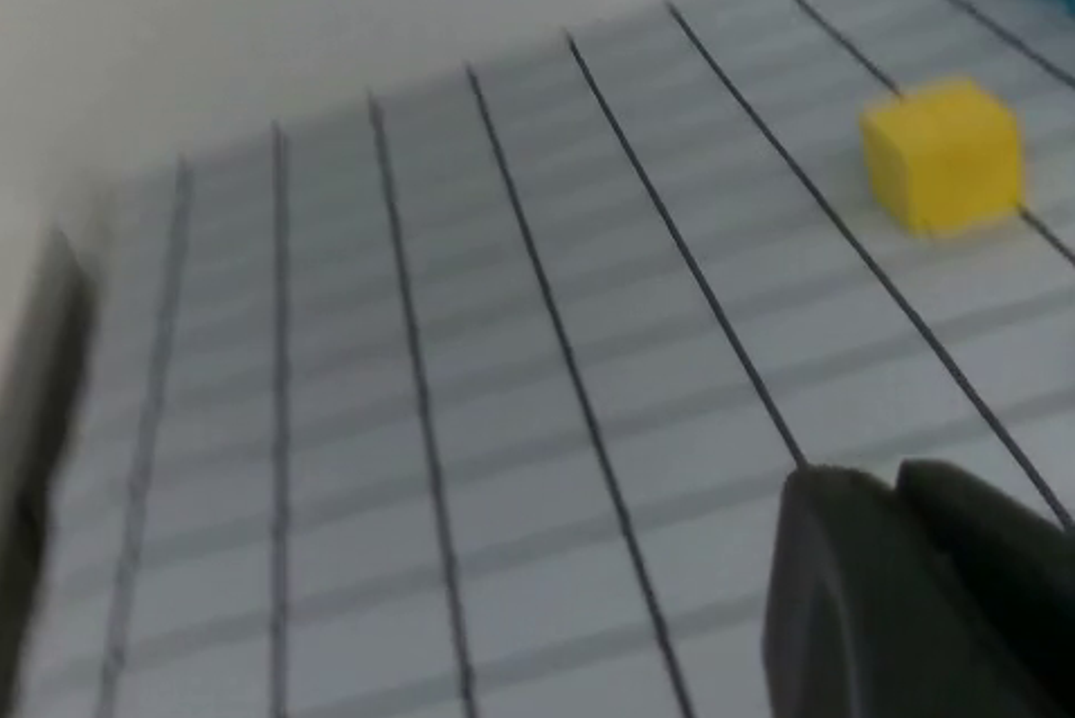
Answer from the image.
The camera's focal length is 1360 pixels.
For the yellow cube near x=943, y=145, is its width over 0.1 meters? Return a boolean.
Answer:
False
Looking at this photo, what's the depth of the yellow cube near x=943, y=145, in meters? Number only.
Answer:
0.443
